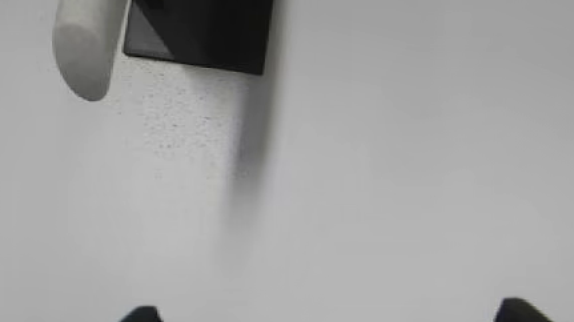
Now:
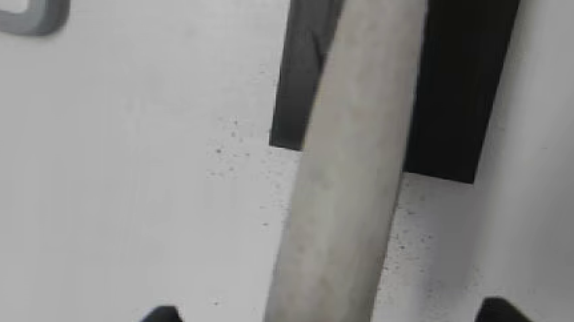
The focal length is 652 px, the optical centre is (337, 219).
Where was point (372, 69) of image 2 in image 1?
out of view
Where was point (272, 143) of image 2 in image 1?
[125, 52]
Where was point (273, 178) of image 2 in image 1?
[126, 80]
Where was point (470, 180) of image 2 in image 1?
[260, 72]
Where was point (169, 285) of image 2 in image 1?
[41, 165]
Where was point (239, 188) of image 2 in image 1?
hidden
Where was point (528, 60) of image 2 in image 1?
out of view
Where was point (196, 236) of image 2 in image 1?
[65, 125]
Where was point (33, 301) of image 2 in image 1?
out of view
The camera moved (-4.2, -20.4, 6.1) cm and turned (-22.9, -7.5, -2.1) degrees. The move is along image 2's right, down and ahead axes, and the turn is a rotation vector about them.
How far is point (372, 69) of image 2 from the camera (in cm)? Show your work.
Same point in image 1: out of view, so can't triangulate
Depth ≈ 10.1 cm
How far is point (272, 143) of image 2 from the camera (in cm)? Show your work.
Same point in image 1: (125, 52)
Lens distortion: small
Corrected for the turn = (125, 52) rotated by (22.9, 7.5, 2.1) degrees = (195, -272)
Shift in y = -272 - 143 = -415 px
Pixels from centre = -272 - 219 = -491 px
Depth = (focal length × move down - pixels from centre × move ahead) / shift = (652 × (-20.4) - (-491) × 6.1) / (-415) = (-13300.8 - (-2995.1)) / (-415) = -10305.7 / (-415) = 24.8 cm
